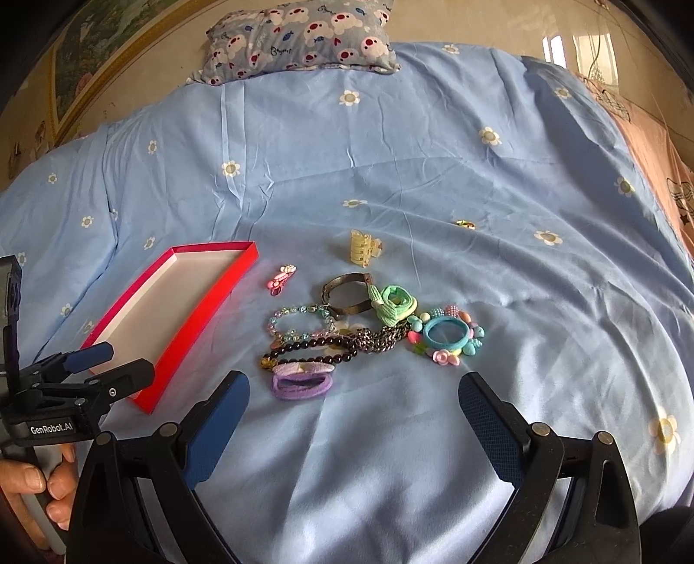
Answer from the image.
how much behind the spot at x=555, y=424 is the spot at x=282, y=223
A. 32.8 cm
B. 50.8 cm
A. 32.8 cm
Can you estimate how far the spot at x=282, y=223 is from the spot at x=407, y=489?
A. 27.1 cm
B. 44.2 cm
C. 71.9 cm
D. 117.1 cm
B. 44.2 cm
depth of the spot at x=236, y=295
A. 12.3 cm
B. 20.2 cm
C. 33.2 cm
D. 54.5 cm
C. 33.2 cm
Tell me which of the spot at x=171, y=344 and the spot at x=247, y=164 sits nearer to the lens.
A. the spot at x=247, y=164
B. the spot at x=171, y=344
B. the spot at x=171, y=344
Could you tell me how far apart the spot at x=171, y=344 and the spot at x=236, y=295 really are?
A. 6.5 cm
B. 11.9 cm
B. 11.9 cm
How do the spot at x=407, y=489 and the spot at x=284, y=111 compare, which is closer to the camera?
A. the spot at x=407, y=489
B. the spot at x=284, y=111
A. the spot at x=407, y=489
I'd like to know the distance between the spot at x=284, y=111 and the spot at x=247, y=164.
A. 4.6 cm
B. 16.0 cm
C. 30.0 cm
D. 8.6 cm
B. 16.0 cm
